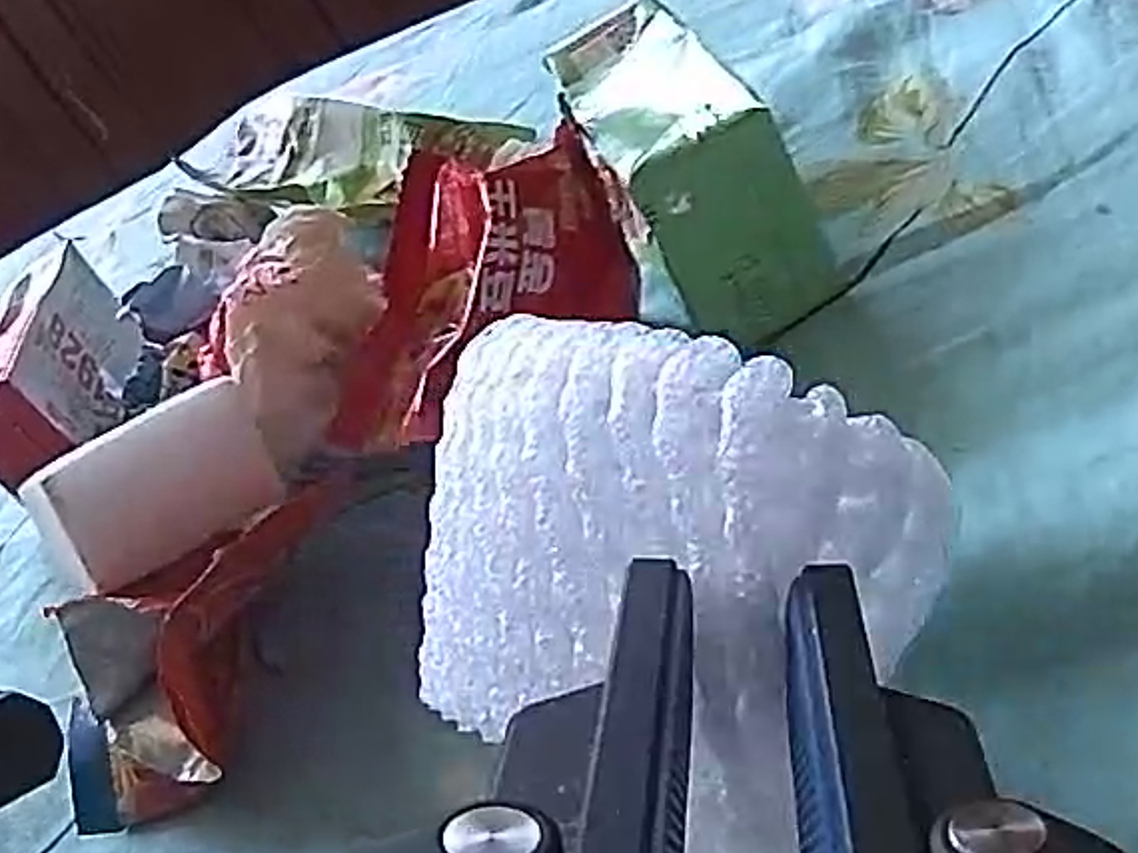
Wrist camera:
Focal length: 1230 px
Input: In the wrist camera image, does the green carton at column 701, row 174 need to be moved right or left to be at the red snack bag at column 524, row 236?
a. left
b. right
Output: a.
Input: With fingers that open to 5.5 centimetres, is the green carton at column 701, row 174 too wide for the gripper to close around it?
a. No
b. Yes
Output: a.
